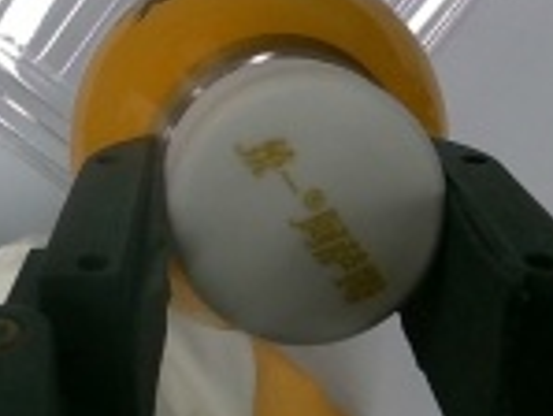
Input: From the spot at pixel (x=502, y=399), how far is the spot at pixel (x=9, y=102)?
(A) 498 millimetres
(B) 123 millimetres
(C) 247 millimetres
(D) 61 millimetres
Output: C
Input: In this photo, does the spot at pixel (x=102, y=284) lie less than 40 millimetres from the point the shot was taken from?
(A) No
(B) Yes
Output: A
Input: Estimate the camera's range to the spot at pixel (x=150, y=183).
(A) 144 millimetres
(B) 94 millimetres
Output: B
Input: Would you say the spot at pixel (x=502, y=399) is behind the spot at pixel (x=9, y=102), depth-wise, from the camera's view?
(A) Yes
(B) No
Output: B
Input: Is the distance from the camera to the spot at pixel (x=424, y=206) smaller than the distance from the camera to the spot at pixel (x=473, y=91)?
(A) No
(B) Yes
Output: B
